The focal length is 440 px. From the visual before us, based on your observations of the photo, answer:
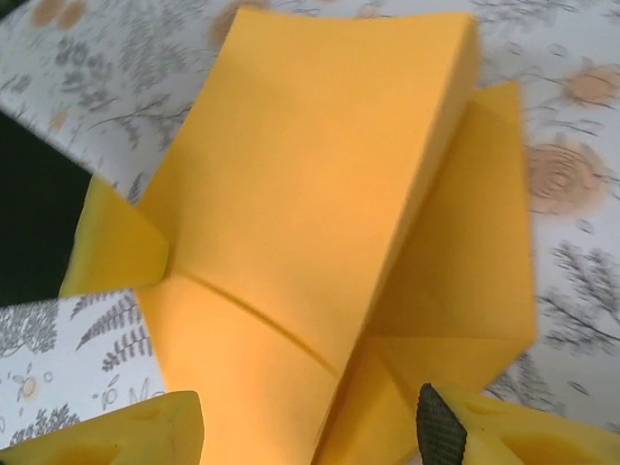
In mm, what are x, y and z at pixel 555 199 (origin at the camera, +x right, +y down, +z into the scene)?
(83, -11, 149)

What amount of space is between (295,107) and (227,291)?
65mm

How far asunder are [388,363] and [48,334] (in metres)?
0.182

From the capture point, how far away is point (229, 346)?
14.1 cm

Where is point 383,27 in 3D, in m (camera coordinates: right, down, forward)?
(0.023, -0.065, 0.141)

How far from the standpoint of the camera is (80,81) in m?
0.300

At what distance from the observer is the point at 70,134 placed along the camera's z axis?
0.283m

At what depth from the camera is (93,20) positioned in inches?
12.72

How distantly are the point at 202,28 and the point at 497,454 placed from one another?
27.0cm

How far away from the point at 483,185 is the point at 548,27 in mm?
72

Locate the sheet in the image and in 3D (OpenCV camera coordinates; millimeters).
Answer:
(304,198), at (-2, -11, 139)

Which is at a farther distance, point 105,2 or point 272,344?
point 105,2

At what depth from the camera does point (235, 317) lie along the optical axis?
142 millimetres

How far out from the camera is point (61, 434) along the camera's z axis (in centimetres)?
6.9

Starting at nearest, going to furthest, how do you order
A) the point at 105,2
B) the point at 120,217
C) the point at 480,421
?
the point at 480,421
the point at 120,217
the point at 105,2

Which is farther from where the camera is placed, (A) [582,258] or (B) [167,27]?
(B) [167,27]

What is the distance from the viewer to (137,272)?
13.8 cm

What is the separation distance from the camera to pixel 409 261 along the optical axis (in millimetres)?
157
